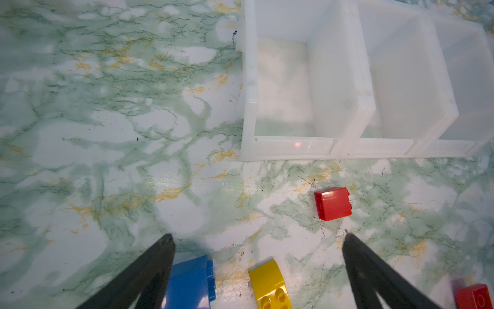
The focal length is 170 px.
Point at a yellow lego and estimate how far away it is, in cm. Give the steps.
Location: (266, 278)
Edges: (254, 292), (284, 283)
Span in the image = √((284 − 254)² + (292 − 283)²) = 31 px
Actual span ≈ 3.2 cm
Depth = focal length × actual span / span in the image = 170 × 3.2 / 31 = 17.5 cm
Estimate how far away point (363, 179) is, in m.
0.25
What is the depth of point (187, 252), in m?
0.18
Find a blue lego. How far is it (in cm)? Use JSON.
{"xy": [191, 290], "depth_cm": 14.9}
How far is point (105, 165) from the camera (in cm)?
17.8
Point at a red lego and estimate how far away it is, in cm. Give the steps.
Location: (333, 204)
Edges: (317, 207), (349, 201)
Span in the image = √((349 − 317)² + (207 − 201)²) = 33 px
Actual span ≈ 4.1 cm
Depth = focal length × actual span / span in the image = 170 × 4.1 / 33 = 21.1 cm
